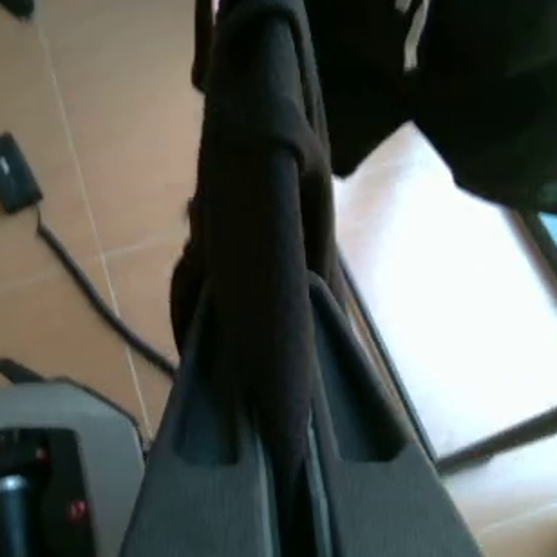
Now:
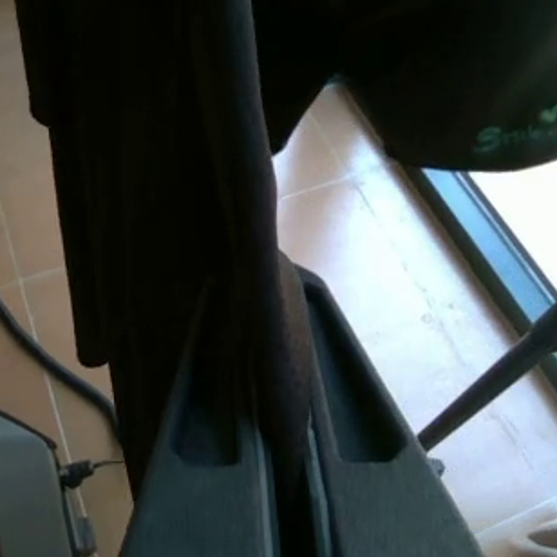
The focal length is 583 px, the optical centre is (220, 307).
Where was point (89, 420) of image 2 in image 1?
[166, 394]
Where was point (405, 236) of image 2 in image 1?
[476, 218]
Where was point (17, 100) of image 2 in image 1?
[93, 68]
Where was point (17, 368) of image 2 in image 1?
[100, 339]
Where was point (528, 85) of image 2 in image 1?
out of view
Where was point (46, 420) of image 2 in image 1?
[127, 388]
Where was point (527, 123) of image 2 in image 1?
out of view
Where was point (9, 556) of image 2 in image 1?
[102, 517]
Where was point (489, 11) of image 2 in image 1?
out of view
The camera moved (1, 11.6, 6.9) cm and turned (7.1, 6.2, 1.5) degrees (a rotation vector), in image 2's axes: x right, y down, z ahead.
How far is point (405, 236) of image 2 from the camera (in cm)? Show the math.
Match in image 1: (476, 218)
Lens distortion: small
Without the rotation = (476, 218) rotated by (-7.1, -6.2, -1.5) degrees = (400, 288)
Disparity in y = 288 - 236 = 52 px
Pixels from centre = 288 - 307 = -19 px
Depth = (focal length × move down - pixels from centre × move ahead) / disparity = (583 × 11.6 - (-19) × 6.9) / 52 = (6762.8 - (-131.1)) / 52 = 6893.9 / 52 = 132.6 cm
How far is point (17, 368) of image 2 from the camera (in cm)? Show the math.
Match in image 1: (100, 339)
Lens distortion: small
Without the rotation = (100, 339) rotated by (-7.1, -6.2, -1.5) degrees = (32, 419)
Disparity in y = 419 - 368 = 51 px
Pixels from centre = 419 - 307 = 112 px
Depth = (focal length × move down - pixels from centre × move ahead) / disparity = (583 × 11.6 - 112 × 6.9) / 51 = (6762.8 - 772.8) / 51 = 5990 / 51 = 117.5 cm
